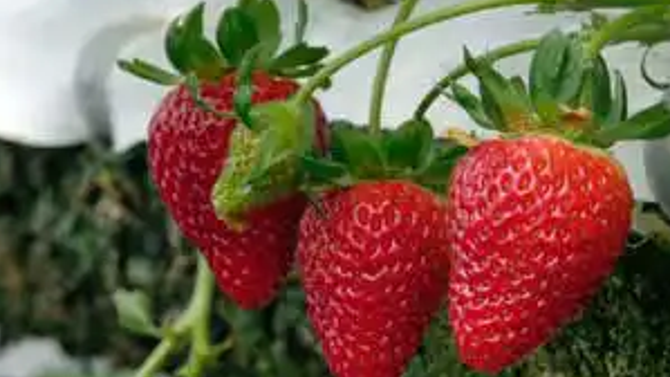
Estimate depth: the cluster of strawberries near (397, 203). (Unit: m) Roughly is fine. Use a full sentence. Relative to the camera, the cluster of strawberries near (397, 203) sits at a depth of 0.50 m.
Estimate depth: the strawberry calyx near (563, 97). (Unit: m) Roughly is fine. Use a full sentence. Relative to the camera, the strawberry calyx near (563, 97) sits at a depth of 0.48 m.
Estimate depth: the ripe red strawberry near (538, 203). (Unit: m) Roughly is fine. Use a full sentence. Relative to the camera, the ripe red strawberry near (538, 203) sits at a depth of 0.47 m.
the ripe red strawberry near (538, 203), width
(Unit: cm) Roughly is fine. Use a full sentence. The ripe red strawberry near (538, 203) is roughly 3 cm across.
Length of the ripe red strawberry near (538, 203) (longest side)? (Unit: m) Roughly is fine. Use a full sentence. Taking its longest dimension, the ripe red strawberry near (538, 203) measures about 0.06 m.
